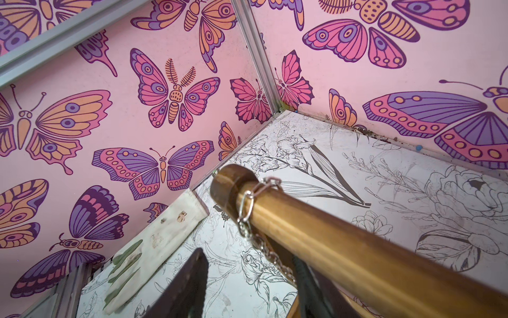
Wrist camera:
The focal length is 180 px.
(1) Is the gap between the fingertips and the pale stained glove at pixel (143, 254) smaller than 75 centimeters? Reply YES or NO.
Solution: YES
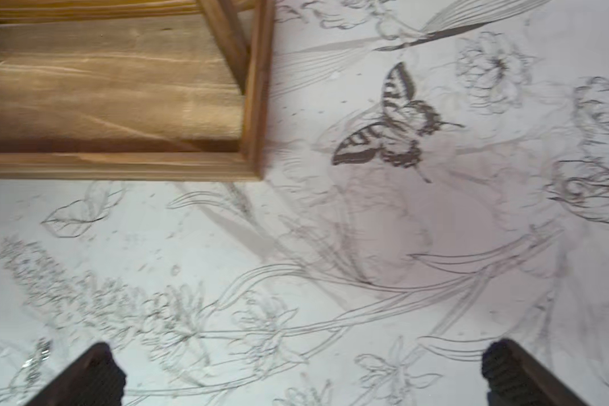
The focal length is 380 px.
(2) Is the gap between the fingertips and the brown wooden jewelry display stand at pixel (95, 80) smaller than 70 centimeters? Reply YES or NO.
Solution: YES
